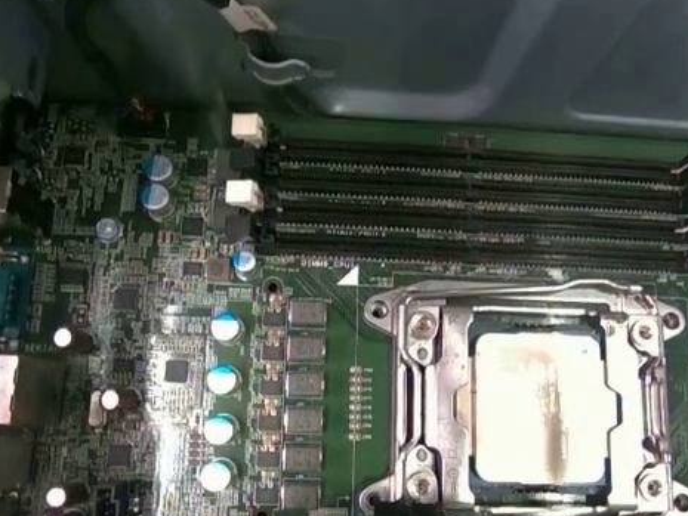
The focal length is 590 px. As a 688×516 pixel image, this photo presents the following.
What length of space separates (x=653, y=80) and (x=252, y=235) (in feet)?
0.409

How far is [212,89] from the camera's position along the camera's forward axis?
0.185 metres

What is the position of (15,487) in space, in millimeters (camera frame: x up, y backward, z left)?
(-62, -157, 89)

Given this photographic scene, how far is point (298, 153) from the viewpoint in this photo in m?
0.186

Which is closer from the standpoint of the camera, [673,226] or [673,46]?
[673,46]

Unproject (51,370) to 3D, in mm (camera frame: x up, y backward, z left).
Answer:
(-31, -163, 81)

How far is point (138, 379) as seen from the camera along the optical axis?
172mm

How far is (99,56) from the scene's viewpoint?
157 millimetres

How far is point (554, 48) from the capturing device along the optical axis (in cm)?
15.9

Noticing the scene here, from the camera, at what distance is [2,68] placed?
5.38 inches

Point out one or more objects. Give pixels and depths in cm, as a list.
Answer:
- green motherboard (125, 238): 18.3 cm
- cpu (542, 402): 16.7 cm
- metal-framed socket (412, 385): 17.1 cm

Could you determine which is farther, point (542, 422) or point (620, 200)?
point (620, 200)

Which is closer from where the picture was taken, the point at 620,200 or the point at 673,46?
the point at 673,46

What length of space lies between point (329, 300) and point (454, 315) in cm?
3.9

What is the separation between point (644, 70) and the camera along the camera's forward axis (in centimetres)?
16.5

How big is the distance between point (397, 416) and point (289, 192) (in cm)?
7.6

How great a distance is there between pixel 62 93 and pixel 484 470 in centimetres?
17.2

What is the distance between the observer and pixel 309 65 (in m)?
0.177
